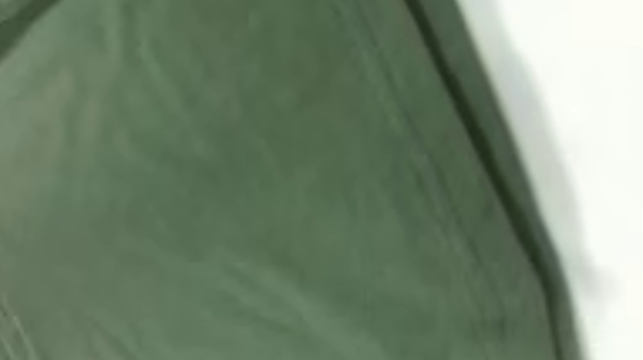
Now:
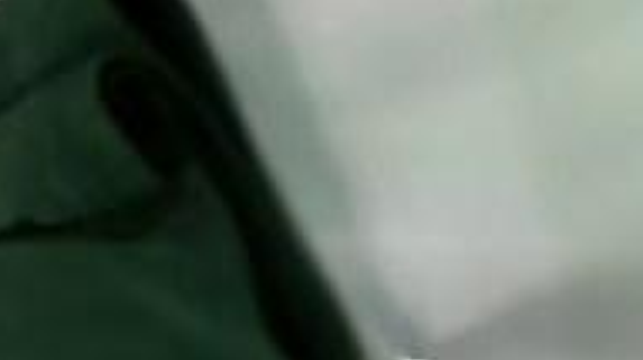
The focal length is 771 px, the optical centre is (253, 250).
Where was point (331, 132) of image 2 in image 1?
out of view
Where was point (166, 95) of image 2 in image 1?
out of view
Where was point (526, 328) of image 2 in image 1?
out of view
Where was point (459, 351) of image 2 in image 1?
out of view
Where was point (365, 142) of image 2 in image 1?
out of view
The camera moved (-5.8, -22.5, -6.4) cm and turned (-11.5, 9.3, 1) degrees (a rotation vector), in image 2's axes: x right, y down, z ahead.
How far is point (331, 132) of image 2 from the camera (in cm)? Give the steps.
Match in image 1: out of view, so can't triangulate
Estimated depth ≈ 15.0 cm
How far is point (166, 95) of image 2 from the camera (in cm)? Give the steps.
Match in image 1: out of view, so can't triangulate
Estimated depth ≈ 16.7 cm
